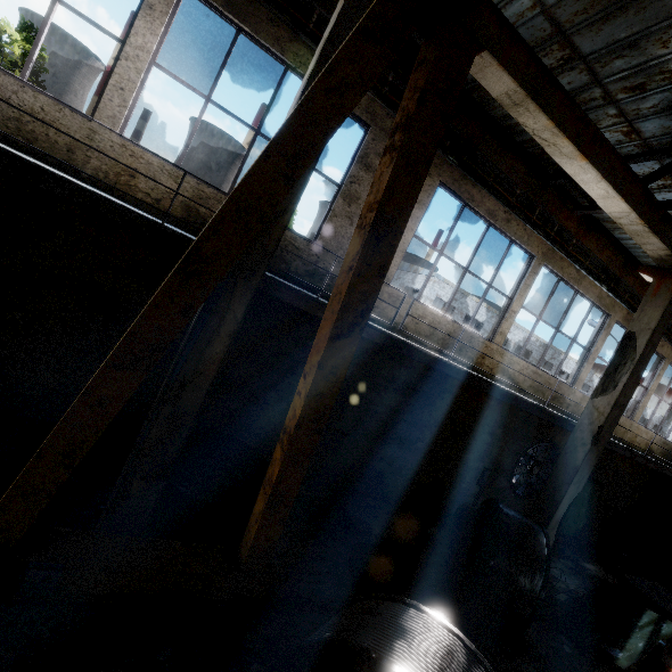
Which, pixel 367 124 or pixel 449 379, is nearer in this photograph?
pixel 367 124

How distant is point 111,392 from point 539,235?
10172 mm

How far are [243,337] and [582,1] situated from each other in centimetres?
765

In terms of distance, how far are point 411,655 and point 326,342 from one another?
8.18ft

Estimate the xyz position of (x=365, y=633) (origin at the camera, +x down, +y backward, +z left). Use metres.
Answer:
(2.32, -2.90, -0.23)

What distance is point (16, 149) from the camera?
5.46 meters

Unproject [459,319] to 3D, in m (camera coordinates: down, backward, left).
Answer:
(-1.80, -37.97, -12.99)

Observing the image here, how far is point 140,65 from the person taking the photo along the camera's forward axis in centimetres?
570

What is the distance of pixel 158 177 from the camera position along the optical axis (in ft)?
20.3

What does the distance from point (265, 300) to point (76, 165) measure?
369 centimetres

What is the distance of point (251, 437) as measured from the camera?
8065 mm

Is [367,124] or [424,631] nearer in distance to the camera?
[424,631]

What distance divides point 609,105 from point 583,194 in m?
1.86

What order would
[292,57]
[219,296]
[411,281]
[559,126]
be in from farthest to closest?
[411,281] → [292,57] → [559,126] → [219,296]

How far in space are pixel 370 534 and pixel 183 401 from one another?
18.4 ft

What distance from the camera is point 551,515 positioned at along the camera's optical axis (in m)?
7.67

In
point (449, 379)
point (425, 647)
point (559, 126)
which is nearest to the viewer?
point (425, 647)

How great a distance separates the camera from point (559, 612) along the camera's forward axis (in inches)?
310

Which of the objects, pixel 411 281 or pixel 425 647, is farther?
pixel 411 281

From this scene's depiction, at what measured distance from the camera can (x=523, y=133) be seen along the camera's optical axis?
8.22 meters

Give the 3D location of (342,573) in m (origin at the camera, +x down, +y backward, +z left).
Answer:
(4.06, -6.36, -0.11)

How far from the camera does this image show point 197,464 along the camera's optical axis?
5862mm

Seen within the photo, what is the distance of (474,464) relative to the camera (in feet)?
35.8
